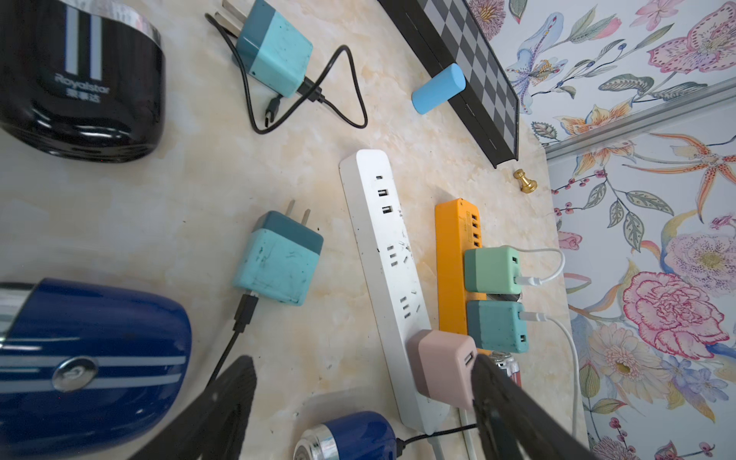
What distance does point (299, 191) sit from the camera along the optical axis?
0.650 feet

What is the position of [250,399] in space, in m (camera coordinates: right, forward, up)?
(-0.041, 0.092, -0.059)

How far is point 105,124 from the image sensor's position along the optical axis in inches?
4.31

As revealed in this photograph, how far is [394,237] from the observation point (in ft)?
0.72

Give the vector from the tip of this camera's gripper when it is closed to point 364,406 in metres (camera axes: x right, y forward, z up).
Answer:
(0.000, 0.104, -0.081)

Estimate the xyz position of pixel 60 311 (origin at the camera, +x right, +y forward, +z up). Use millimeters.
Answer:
(-109, 93, -30)

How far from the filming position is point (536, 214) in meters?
0.57

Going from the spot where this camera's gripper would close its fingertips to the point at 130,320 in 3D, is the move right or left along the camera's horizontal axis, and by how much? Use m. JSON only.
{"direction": "left", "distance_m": 0.095}

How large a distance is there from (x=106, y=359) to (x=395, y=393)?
0.629 feet

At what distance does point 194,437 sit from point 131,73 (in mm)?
141

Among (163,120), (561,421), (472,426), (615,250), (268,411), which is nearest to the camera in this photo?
(163,120)

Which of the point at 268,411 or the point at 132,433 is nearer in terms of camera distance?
the point at 132,433

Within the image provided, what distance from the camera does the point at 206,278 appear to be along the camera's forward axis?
148mm

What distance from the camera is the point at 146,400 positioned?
0.338ft

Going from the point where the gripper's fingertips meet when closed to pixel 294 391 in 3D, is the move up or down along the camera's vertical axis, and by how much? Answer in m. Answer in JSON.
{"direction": "down", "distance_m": 0.051}

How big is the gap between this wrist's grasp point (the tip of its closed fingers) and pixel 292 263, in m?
0.08

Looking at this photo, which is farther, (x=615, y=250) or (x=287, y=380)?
(x=615, y=250)

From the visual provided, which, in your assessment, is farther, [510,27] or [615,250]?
[615,250]

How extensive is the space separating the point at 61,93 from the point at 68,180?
1.53 inches

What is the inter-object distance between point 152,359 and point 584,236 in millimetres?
873

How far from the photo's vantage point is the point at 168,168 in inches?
5.75

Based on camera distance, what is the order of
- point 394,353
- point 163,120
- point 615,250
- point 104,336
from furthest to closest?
point 615,250 > point 394,353 > point 163,120 > point 104,336

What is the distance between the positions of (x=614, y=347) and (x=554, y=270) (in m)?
0.21

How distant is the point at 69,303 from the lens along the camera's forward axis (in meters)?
0.10

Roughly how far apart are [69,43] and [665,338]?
0.89m

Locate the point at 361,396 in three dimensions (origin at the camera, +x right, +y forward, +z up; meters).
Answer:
(-0.003, 0.199, -0.124)

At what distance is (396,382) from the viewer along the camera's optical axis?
213mm
